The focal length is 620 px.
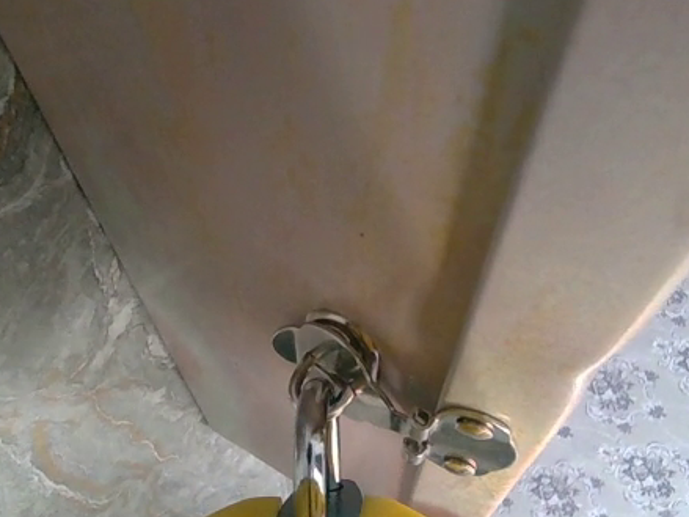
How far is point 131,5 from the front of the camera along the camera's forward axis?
65mm

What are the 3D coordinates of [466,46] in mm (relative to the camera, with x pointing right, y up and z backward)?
(9, 16, -50)

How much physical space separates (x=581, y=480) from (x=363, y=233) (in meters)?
0.61

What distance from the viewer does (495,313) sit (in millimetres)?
70

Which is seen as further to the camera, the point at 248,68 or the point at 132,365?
the point at 132,365

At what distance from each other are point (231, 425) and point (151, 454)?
2.4 centimetres

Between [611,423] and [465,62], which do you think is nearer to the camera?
[465,62]

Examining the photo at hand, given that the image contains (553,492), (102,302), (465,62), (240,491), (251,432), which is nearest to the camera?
(465,62)

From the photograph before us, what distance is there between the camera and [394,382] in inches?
3.65

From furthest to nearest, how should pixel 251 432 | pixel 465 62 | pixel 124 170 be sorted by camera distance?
1. pixel 251 432
2. pixel 124 170
3. pixel 465 62

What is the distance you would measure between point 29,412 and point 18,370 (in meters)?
0.01

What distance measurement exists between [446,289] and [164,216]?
4.9 cm

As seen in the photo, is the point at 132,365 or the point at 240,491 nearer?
the point at 132,365

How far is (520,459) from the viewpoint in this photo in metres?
0.09

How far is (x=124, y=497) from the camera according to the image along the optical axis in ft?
0.55

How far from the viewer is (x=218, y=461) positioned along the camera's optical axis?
221mm

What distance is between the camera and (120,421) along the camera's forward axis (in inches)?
5.86

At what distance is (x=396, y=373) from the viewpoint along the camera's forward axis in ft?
0.30

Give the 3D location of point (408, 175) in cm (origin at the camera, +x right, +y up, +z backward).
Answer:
(0.6, 0.8, -6.2)

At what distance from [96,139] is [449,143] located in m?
0.06

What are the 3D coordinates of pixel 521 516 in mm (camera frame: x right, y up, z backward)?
(175, -254, -600)

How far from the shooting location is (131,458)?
0.16 metres

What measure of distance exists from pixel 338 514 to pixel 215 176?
47 mm
